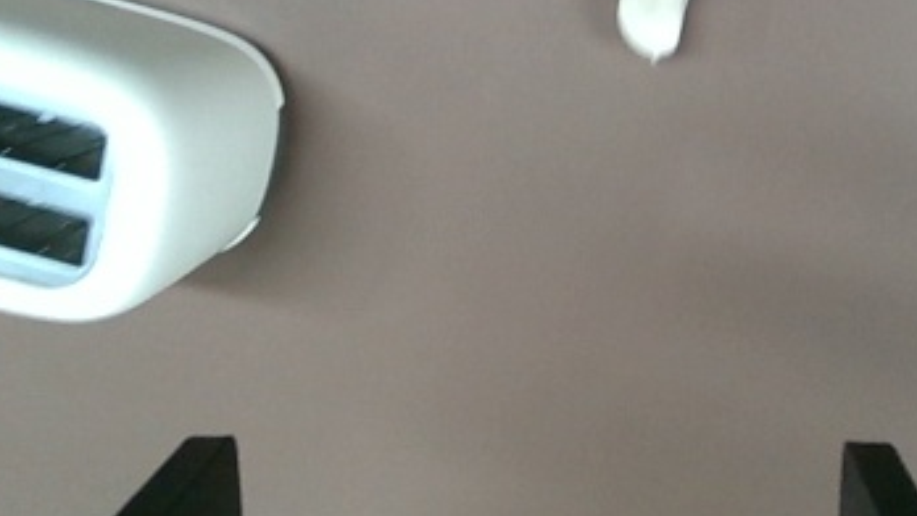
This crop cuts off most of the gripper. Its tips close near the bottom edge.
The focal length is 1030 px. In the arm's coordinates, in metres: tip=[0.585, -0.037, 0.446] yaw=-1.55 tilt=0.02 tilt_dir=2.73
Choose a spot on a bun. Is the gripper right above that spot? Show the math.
Bun: pixel (657, 1)
Where the gripper would land: (593, 142)
Gap right in the image: about 0.039 m
Gap up in the image: about 0.083 m
Image right, in the arm's axes = (cos(yaw), sin(yaw)) = (cos(-1.55), sin(-1.55)) = (0.021, -1.000)
Image up, in the arm's axes = (-sin(yaw), cos(yaw)) = (1.000, 0.021)
Move = gap right * image right + gap up * image up = 0.039 * (0.021, -1.000) + 0.083 * (1.000, 0.021) = (0.084, -0.037) m
Target = tip + move = (0.585, -0.037) + (0.084, -0.037) = (0.669, -0.074) m
Length of the move = sqrt(0.084^2 + (-0.037)^2) = 0.092 m
Lined up (within 0.02 m)? 0.092 >= 0.02, so no
